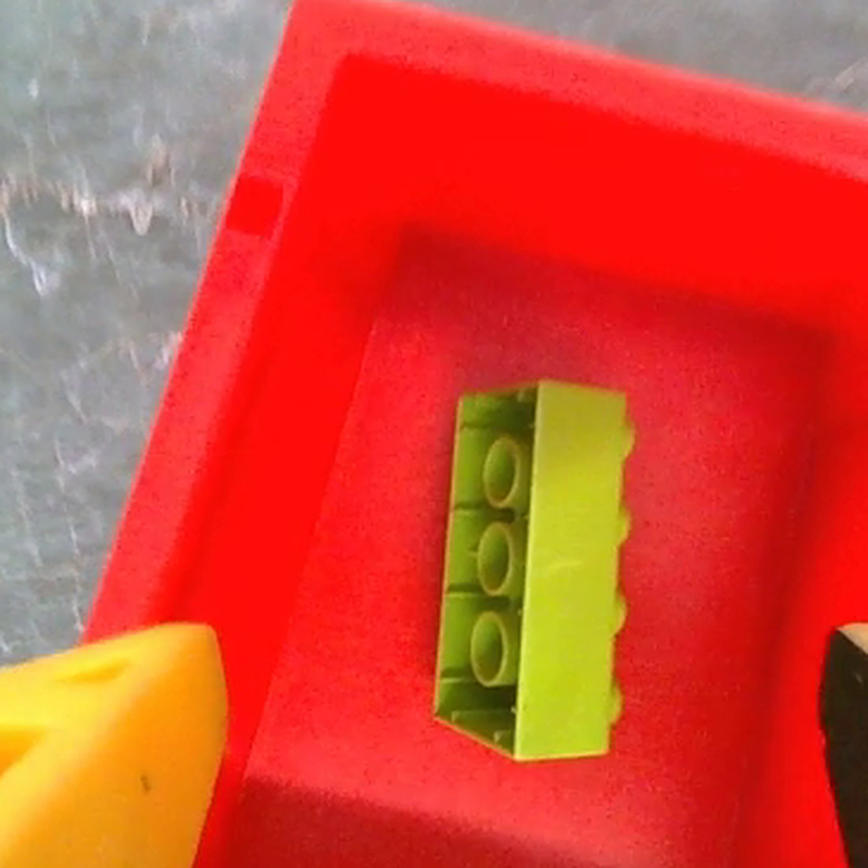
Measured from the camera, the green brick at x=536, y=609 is 16.5 centimetres away.
